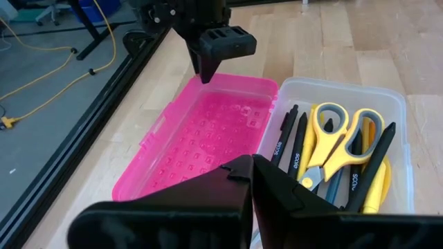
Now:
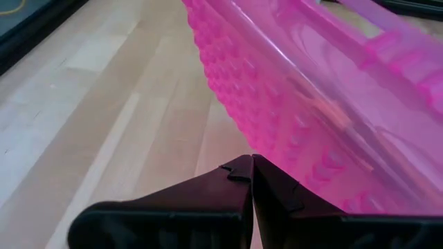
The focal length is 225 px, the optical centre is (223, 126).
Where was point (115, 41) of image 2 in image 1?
[175, 81]
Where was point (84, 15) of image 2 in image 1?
[152, 65]
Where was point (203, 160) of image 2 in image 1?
hidden
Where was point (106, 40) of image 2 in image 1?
[169, 82]
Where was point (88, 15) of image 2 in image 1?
[155, 65]
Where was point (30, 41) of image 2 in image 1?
[120, 95]
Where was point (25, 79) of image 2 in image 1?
[120, 123]
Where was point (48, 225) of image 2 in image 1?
hidden
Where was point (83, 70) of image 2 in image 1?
[155, 110]
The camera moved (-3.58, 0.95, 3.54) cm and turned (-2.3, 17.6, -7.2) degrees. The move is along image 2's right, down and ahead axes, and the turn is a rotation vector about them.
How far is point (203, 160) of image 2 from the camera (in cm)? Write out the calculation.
Match in image 1: hidden, so can't triangulate
Estimated depth ≈ 22.0 cm
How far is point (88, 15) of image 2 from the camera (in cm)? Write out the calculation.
Match in image 1: (155, 65)
Lens distortion: small
Without the rotation = (155, 65) rotated by (2.3, -17.6, 7.2) degrees = (78, 31)
Shift in y = 31 - 15 = 16 px
Pixels from centre = 31 - 126 = -95 px
Depth = (focal length × move down - pixels from centre × move ahead) / shift = (225 × 0.95 - (-95) × 3.54) / 16 = (213.75 - (-336.3)) / 16 = 550.05 / 16 = 34.4 cm
